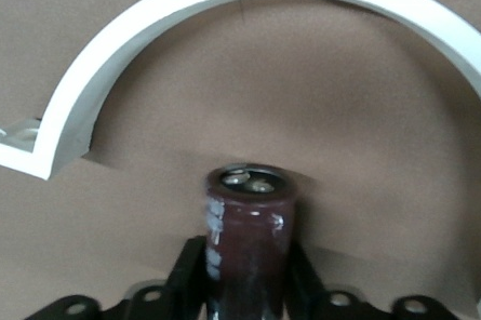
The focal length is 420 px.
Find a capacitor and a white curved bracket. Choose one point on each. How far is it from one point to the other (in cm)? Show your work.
Capacitor: pixel (251, 197), depth ≈ 12.5 cm
White curved bracket: pixel (37, 148), depth ≈ 12.8 cm
Offset in the image plane ≈ 6.8 cm
Depth offset = 12.8 - 12.5 = 0.3 cm
Total distance = sqrt(offset in the image plane^2 + depth offset^2) = sqrt(6.8^2 + 0.3^2) = 6.8 cm
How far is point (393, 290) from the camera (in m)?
0.150
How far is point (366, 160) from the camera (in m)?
0.140
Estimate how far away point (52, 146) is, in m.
0.128
